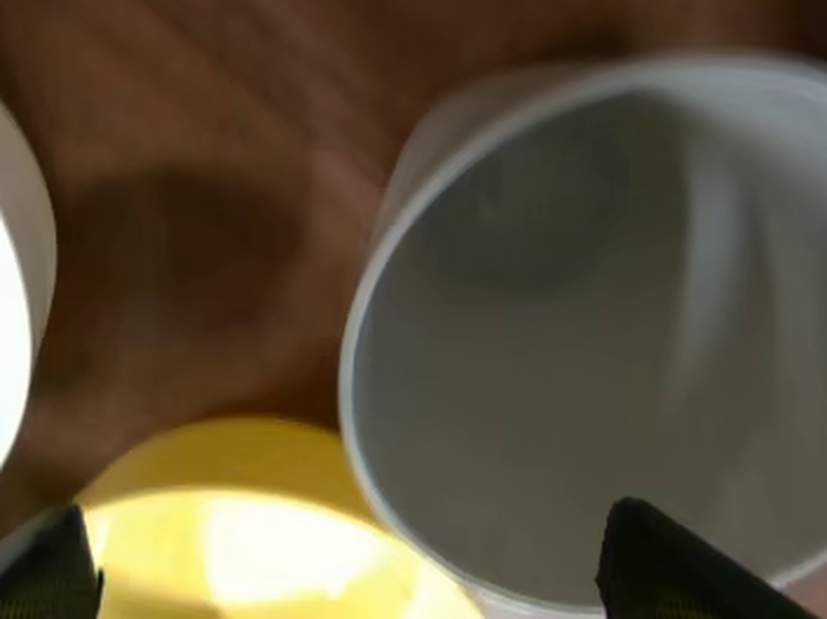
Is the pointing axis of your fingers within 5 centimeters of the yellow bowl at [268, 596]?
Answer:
Nope
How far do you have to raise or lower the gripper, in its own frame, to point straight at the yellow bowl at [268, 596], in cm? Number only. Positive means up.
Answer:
-10.4
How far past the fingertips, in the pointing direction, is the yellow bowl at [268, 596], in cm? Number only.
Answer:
8.1
